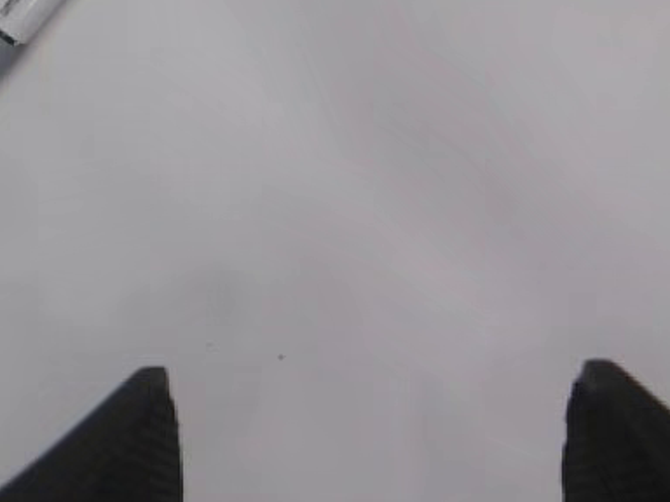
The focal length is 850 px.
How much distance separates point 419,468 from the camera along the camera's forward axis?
0.295 m

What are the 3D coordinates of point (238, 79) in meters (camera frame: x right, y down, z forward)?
(-0.031, -0.055, 0.273)

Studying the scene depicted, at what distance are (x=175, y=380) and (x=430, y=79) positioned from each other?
13.1cm

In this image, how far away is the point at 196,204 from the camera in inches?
11.03

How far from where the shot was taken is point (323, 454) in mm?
295

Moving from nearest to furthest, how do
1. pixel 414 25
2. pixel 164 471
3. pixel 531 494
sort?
pixel 164 471
pixel 414 25
pixel 531 494

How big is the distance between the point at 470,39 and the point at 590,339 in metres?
0.107

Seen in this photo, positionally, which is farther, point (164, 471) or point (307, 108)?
point (307, 108)

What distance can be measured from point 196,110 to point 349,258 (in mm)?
69

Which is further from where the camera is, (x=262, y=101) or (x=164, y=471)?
(x=262, y=101)

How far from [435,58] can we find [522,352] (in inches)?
4.02

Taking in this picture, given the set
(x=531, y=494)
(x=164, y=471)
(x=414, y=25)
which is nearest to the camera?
(x=164, y=471)

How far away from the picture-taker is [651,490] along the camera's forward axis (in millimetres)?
89

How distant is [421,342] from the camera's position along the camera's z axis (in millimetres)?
286

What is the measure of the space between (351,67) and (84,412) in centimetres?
14.5

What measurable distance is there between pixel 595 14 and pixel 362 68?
0.250 ft

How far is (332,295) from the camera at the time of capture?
285 mm

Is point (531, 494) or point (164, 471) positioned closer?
point (164, 471)

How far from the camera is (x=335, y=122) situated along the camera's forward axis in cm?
27.4

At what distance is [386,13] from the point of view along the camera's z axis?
0.267 m

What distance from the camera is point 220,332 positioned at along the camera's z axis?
0.288 meters

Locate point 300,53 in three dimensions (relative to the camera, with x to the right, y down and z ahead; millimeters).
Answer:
(-11, -63, 270)

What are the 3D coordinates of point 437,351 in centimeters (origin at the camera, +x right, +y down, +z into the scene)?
(3.4, 3.4, 28.7)
